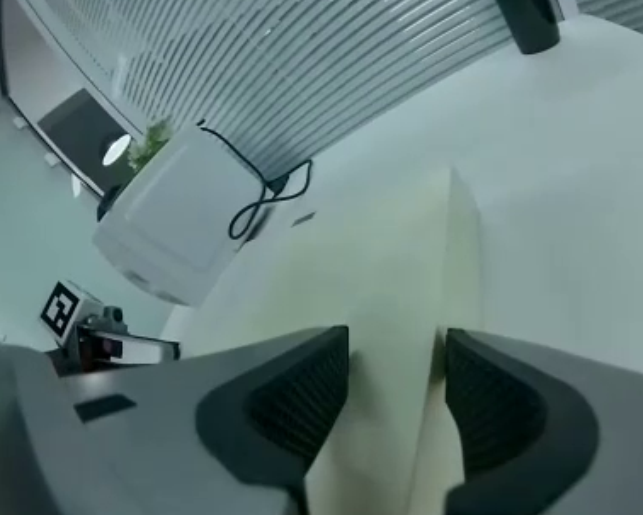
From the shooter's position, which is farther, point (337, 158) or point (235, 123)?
point (235, 123)

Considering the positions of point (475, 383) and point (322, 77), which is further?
point (322, 77)

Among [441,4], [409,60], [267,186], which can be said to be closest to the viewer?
[441,4]

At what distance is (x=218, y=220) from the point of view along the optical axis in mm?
530

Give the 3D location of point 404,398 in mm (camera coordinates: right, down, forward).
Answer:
(29, 56, 94)

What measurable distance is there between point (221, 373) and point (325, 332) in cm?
4.2

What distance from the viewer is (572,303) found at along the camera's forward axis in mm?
100

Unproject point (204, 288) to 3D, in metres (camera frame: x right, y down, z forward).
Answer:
(-0.226, 0.062, 0.513)

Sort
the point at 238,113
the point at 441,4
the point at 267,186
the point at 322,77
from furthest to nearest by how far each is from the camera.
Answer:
the point at 267,186, the point at 238,113, the point at 322,77, the point at 441,4

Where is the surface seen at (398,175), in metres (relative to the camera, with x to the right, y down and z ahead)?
(0.094, -0.101, 0.298)

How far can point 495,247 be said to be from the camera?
15.5cm

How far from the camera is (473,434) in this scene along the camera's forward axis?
0.072 metres

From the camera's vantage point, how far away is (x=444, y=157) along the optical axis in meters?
0.248

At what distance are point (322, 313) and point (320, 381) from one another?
50 mm

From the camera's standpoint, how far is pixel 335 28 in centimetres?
37.3

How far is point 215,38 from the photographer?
0.461 meters

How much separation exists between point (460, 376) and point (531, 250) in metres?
0.110

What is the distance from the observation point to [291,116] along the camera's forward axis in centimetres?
56.7

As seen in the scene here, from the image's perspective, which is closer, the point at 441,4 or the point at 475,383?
the point at 475,383

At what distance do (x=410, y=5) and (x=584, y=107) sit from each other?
0.359 m

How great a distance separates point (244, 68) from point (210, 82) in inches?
4.63

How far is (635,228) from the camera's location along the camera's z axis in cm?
7.7

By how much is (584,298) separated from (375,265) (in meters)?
0.120
